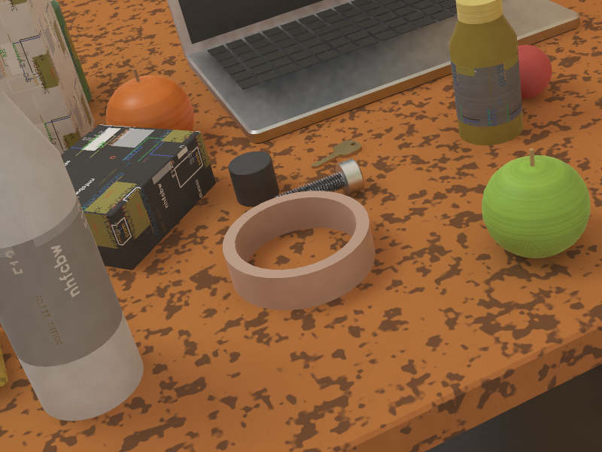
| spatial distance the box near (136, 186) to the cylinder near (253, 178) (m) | 0.080 |
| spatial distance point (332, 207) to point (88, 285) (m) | 0.182 |
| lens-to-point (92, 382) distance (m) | 0.477 |
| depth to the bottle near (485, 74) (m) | 0.609 |
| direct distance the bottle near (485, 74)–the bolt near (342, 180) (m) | 0.120 |
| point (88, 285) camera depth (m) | 0.457 |
